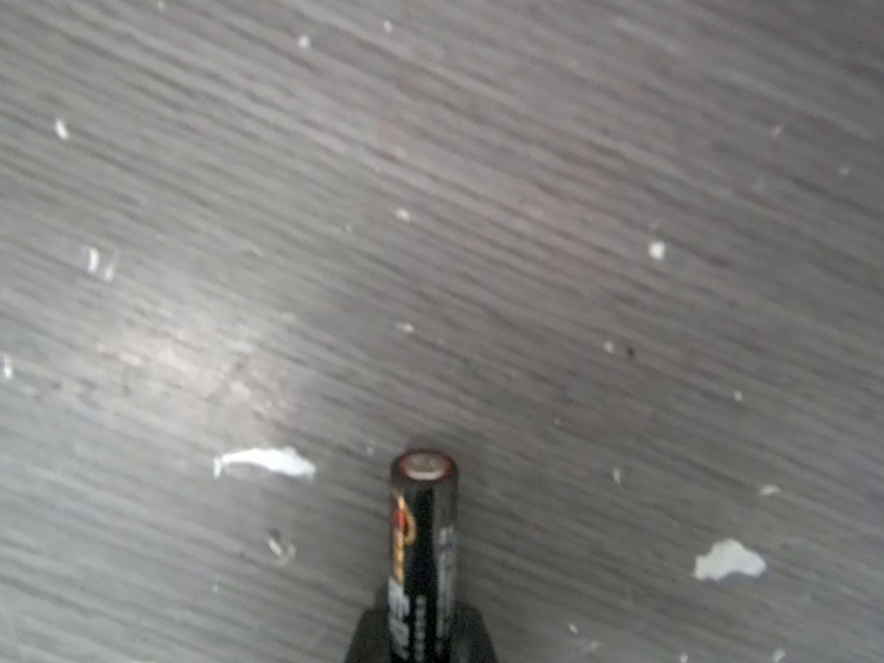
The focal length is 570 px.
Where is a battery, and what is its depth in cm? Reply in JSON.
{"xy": [424, 469], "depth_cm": 8.2}
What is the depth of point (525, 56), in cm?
7.5
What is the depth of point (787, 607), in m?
0.09
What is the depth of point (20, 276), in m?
0.08
